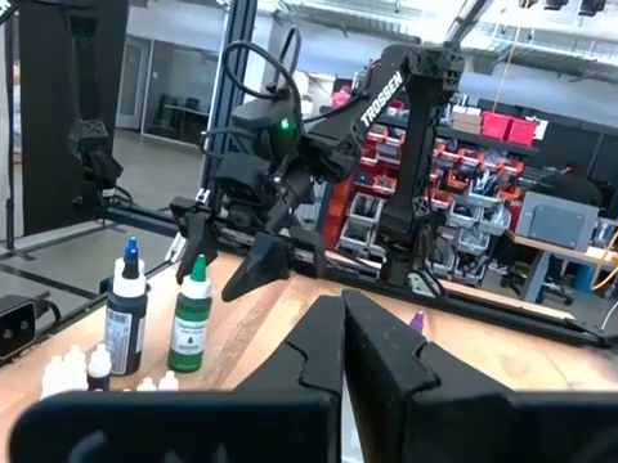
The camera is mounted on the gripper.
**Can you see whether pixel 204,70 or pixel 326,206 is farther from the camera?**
Pixel 204,70.

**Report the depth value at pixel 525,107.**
Approx. 410 cm.

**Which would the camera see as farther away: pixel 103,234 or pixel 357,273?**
Pixel 103,234.

